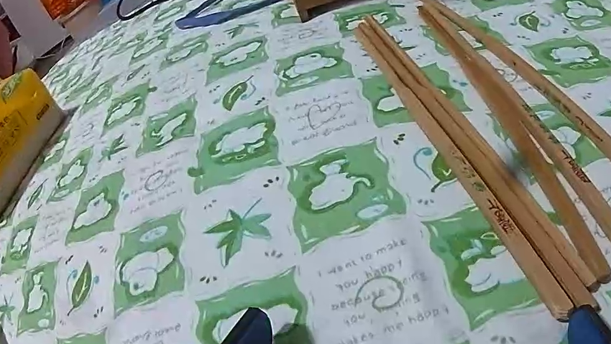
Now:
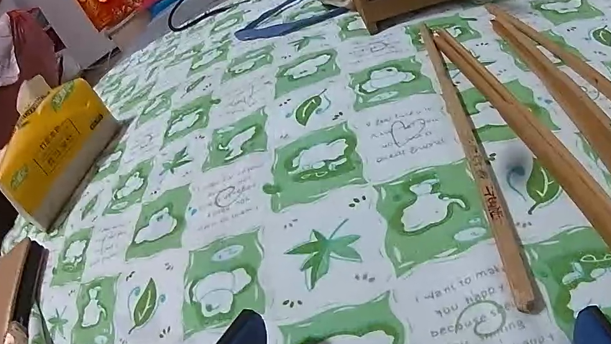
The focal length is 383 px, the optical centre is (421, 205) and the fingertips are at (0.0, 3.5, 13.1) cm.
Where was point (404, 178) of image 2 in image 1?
[316, 159]
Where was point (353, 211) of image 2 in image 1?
[266, 191]
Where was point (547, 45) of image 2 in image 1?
[470, 30]
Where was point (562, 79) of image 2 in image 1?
[479, 62]
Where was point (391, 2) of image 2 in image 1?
out of view
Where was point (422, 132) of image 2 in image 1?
[337, 114]
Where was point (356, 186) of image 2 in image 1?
[271, 168]
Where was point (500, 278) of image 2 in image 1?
[399, 253]
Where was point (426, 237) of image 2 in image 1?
[332, 215]
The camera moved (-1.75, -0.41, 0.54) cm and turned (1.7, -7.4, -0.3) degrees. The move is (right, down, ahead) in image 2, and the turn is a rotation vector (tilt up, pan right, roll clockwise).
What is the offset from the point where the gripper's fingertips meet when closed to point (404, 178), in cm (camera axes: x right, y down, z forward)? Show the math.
Match in image 1: (316, 159)
Lens distortion: too large to triangulate
Estimated depth ≈ 16.2 cm
Right of the camera = (x − centre x) × depth / focal length = (404 − 421) × 16.2 / 383 = -0.7 cm
Down from the camera = (y − centre y) × depth / focal length = (178 − 205) × 16.2 / 383 = -1.1 cm
Offset = (right, down, depth) − fingertips = (-0.7, -1.1, 16.2) − (0.0, 3.5, 13.1) = (-0.7, -4.6, 3.1) cm
Between the fingers? no
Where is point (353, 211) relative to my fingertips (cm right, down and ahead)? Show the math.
Match in image 1: (266, 191)
Lens distortion: too large to triangulate
Estimated depth ≈ 15.5 cm
Right of the camera = (x − centre x) × depth / focal length = (353 − 421) × 15.5 / 383 = -2.8 cm
Down from the camera = (y − centre y) × depth / focal length = (211 − 205) × 15.5 / 383 = 0.2 cm
Offset = (right, down, depth) − fingertips = (-2.8, 0.2, 15.5) − (0.0, 3.5, 13.1) = (-2.8, -3.3, 2.4) cm
Between the fingers? no
